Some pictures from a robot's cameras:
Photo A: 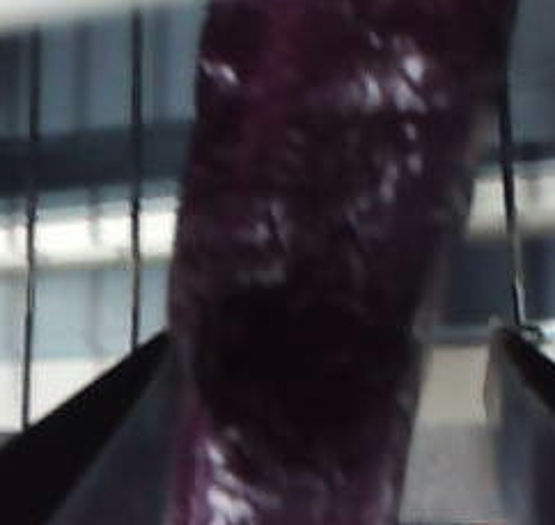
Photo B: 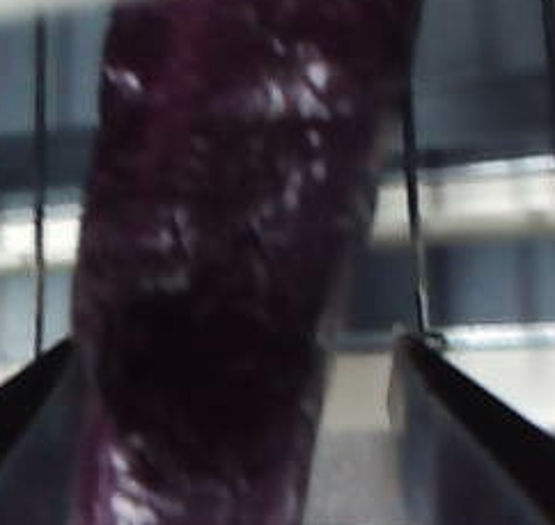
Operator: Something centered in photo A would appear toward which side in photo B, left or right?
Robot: left
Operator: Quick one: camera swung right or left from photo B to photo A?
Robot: left
